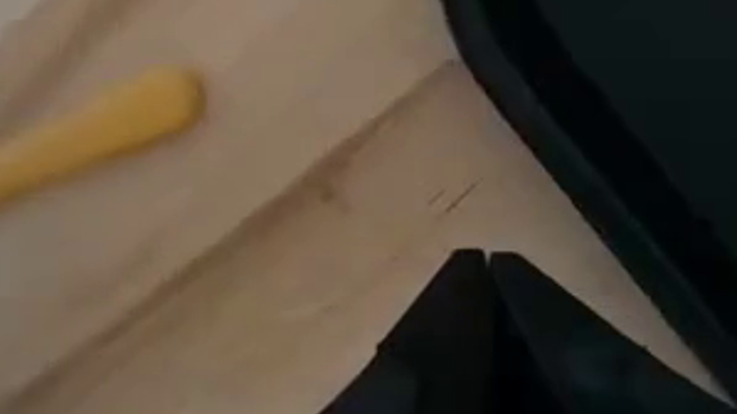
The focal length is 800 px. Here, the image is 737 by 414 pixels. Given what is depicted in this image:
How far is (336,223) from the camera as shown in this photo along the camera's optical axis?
0.225 m

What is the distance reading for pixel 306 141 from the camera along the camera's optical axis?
8.87 inches

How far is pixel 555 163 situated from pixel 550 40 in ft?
0.114

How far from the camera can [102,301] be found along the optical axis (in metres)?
0.244

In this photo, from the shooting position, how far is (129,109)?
234 millimetres

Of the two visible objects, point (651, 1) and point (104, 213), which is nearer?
point (651, 1)

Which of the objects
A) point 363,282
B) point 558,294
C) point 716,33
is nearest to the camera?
point 558,294

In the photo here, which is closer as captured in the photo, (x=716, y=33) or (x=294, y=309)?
(x=716, y=33)

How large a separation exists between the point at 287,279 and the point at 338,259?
0.016 metres

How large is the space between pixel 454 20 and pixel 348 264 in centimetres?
7.5

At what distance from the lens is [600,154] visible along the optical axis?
192 mm

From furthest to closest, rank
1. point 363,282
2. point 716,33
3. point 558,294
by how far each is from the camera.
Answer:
point 363,282 > point 716,33 > point 558,294

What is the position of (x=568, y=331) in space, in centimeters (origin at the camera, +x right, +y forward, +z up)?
(2.0, 7.9, -1.2)

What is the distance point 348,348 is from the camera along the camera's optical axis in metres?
0.226

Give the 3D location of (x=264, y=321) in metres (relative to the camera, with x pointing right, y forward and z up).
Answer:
(-0.029, 0.232, -0.032)

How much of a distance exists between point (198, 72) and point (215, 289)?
0.063 m

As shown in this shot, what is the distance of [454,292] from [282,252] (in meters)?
0.143

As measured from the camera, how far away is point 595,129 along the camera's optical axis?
196 millimetres

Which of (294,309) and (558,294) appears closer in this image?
(558,294)

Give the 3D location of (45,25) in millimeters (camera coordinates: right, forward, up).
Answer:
(-97, 243, 55)

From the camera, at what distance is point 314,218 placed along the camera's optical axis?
0.742 ft

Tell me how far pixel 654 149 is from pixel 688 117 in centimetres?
1.2

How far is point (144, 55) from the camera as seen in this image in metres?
0.235
